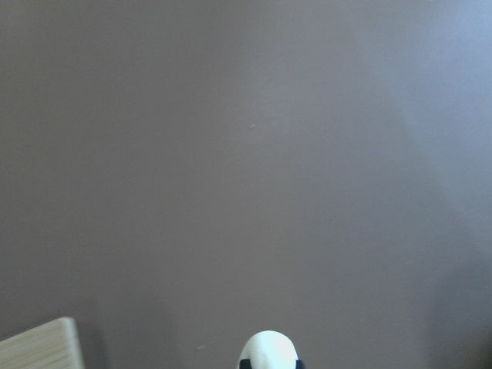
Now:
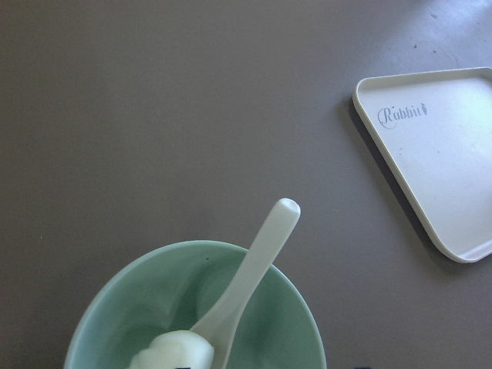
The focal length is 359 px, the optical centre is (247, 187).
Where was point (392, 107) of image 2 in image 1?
out of view
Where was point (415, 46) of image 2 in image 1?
out of view
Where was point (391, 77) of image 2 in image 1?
out of view
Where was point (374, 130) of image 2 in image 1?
out of view
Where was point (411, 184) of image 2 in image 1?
out of view
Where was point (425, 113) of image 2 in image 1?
out of view
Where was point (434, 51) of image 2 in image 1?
out of view
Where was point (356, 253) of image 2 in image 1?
out of view
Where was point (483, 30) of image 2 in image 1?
out of view
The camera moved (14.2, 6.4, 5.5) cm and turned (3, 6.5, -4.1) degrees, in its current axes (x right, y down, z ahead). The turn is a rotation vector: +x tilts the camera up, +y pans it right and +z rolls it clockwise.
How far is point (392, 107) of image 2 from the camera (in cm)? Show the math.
Same point in image 1: out of view, so can't triangulate
Depth ≈ 41.4 cm
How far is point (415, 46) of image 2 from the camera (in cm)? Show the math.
Same point in image 1: out of view, so can't triangulate
Depth ≈ 49.7 cm
